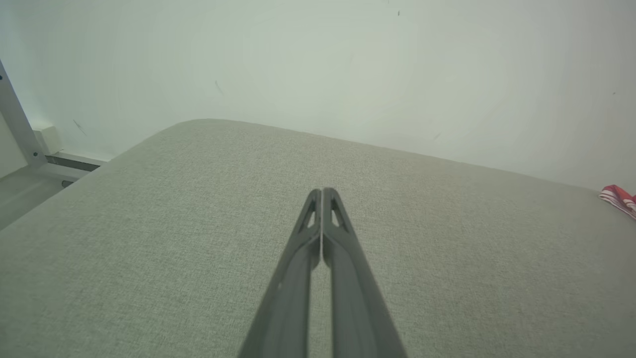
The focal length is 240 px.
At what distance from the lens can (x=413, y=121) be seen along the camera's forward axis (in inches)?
24.15

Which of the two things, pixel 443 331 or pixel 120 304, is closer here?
pixel 120 304

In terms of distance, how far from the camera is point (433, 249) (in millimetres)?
255

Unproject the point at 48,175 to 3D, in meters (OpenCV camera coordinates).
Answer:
(-0.829, -0.042, 0.696)

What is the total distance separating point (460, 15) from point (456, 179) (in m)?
0.371

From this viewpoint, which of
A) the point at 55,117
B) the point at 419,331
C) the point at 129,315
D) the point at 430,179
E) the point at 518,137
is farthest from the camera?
the point at 55,117

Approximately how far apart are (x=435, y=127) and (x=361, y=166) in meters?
0.354

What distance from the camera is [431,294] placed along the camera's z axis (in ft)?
0.707

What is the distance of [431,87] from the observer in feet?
1.869

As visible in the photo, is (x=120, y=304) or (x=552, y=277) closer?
(x=120, y=304)

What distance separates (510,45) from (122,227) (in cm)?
76.2

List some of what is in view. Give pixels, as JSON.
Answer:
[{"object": "pale metal frame post", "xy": [17, 130]}]

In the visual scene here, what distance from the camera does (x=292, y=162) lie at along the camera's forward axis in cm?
36.0

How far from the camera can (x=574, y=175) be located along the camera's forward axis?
0.641 meters

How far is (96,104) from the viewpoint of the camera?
66.4 centimetres

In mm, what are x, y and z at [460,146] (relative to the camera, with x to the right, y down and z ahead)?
(378, -113, 637)

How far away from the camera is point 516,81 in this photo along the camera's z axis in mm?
544

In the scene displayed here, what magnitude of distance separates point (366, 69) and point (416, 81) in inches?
4.79
